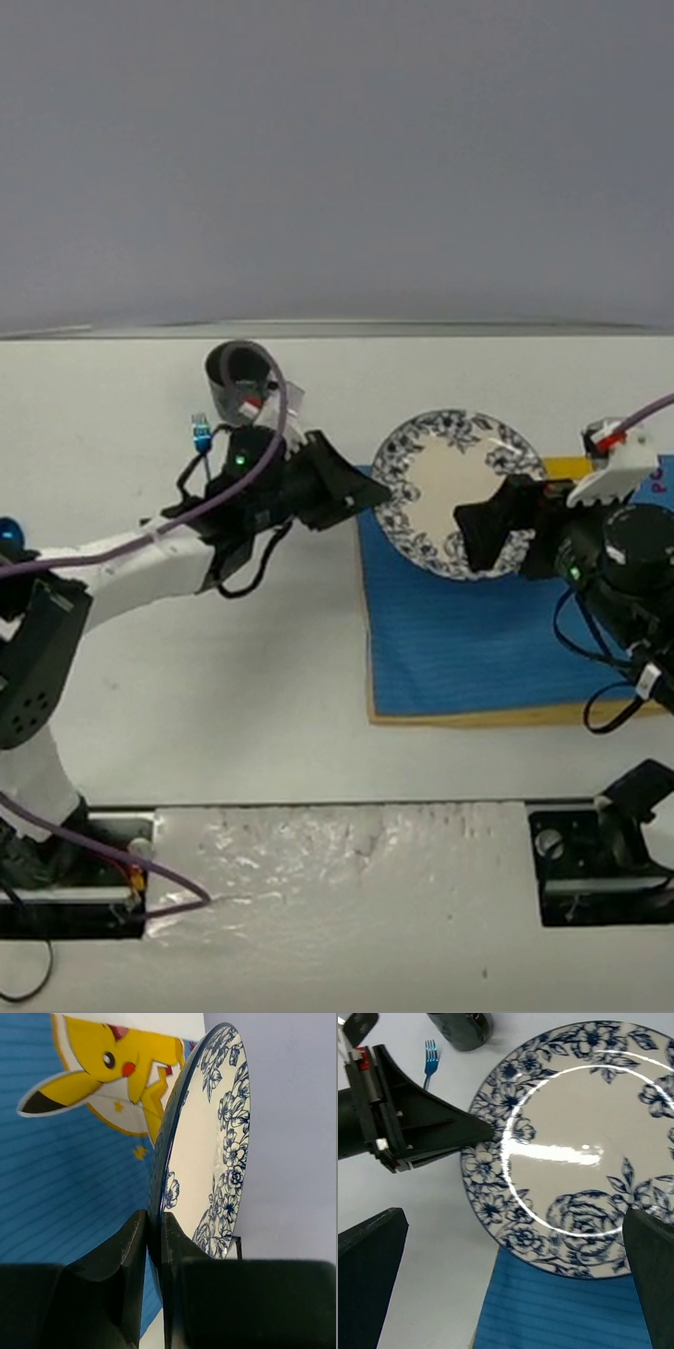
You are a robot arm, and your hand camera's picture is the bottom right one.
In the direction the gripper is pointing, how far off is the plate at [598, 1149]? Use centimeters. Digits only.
12.4

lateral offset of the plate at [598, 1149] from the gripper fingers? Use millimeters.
right by 70

